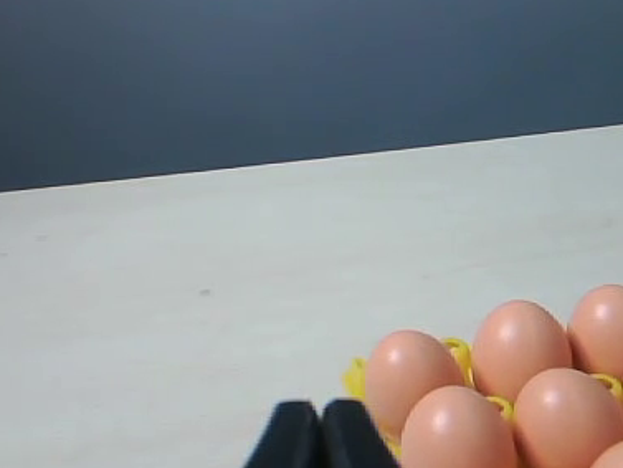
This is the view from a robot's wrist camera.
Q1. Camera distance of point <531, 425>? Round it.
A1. 12 inches

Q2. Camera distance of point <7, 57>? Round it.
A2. 36 inches

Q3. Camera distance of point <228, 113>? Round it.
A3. 38 inches

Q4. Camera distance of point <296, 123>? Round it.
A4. 38 inches

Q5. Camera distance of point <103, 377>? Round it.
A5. 17 inches

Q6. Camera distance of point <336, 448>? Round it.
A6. 4 inches

